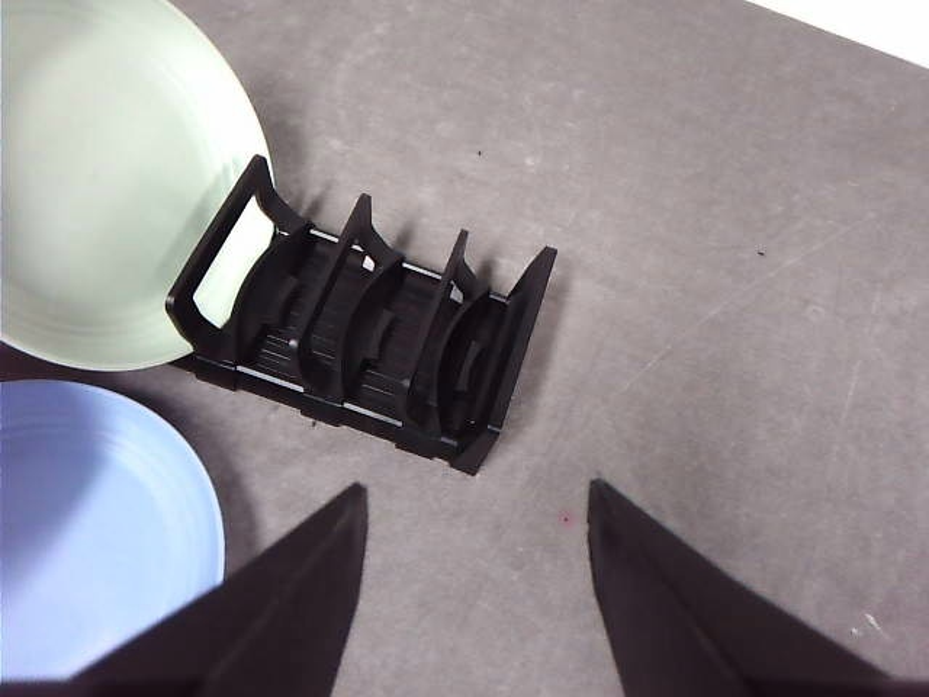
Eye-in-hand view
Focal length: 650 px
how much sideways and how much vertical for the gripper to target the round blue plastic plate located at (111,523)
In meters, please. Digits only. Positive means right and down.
[-0.186, 0.133]
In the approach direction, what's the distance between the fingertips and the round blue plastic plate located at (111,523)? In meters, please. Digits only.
0.175
